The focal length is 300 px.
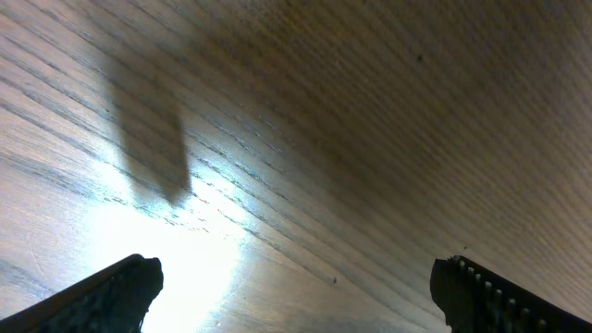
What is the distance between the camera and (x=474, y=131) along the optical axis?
0.125m

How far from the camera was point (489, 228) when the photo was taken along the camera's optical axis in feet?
0.485

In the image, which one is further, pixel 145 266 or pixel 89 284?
pixel 145 266

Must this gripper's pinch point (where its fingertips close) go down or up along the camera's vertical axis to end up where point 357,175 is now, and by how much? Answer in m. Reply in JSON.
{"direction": "up", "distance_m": 0.030}

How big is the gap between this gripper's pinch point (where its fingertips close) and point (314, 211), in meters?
0.036

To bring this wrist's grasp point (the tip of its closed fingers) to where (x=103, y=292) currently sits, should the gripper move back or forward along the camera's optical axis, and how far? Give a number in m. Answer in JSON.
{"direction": "back", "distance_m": 0.022}

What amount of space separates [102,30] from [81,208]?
6.4cm

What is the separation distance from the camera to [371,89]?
0.110 metres

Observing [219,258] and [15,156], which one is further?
[219,258]

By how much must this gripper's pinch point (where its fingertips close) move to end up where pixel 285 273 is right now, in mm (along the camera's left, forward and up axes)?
(5, 43, -15)

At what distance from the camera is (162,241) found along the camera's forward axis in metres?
0.122

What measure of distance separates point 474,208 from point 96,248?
165 millimetres

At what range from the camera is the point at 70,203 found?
0.109m

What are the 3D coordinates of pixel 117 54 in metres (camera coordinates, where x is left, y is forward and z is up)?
(0.056, 0.093, 0.035)

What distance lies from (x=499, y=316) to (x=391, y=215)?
0.065m

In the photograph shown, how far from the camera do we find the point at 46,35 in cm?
8.8

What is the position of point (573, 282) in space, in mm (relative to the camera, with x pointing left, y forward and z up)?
(-163, 176, -68)

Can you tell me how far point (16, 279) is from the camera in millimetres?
118

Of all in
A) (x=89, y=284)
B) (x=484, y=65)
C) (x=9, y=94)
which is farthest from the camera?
(x=484, y=65)

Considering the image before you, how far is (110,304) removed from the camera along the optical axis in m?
0.077

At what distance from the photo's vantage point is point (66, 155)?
10.2 cm

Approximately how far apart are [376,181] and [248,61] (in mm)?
70

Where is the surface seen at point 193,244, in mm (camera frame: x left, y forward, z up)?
(43, 124, -32)

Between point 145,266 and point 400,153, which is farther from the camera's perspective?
point 400,153

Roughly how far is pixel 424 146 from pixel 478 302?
0.207 feet

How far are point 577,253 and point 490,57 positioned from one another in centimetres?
13.3

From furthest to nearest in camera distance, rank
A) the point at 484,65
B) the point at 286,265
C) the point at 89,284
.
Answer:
1. the point at 286,265
2. the point at 484,65
3. the point at 89,284
